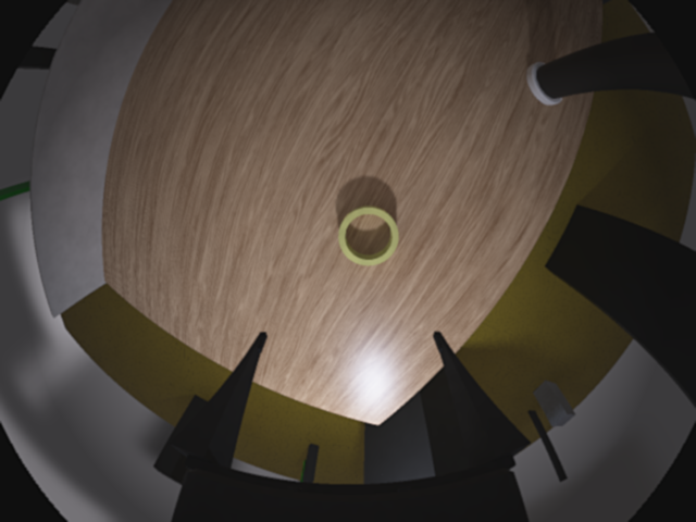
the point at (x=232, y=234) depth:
41 cm
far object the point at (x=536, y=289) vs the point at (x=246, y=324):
The point at (x=536, y=289)
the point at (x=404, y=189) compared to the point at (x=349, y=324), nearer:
The point at (x=404, y=189)
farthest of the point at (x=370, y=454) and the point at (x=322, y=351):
The point at (x=370, y=454)
